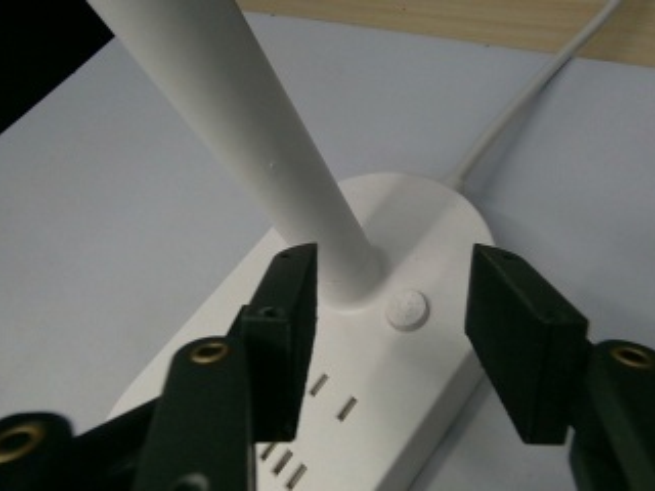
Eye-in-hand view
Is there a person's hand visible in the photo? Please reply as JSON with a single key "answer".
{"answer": "no"}
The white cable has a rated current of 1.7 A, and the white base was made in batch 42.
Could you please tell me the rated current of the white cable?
The white cable has a rated current of 1.7 A.
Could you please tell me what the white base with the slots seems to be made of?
White plastic
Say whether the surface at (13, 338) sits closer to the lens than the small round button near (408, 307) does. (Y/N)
N
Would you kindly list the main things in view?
White slotted base, thick post, round button, cable, black gripper jaws
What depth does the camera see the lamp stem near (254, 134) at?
9.8 centimeters
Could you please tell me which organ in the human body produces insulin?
The pancreas
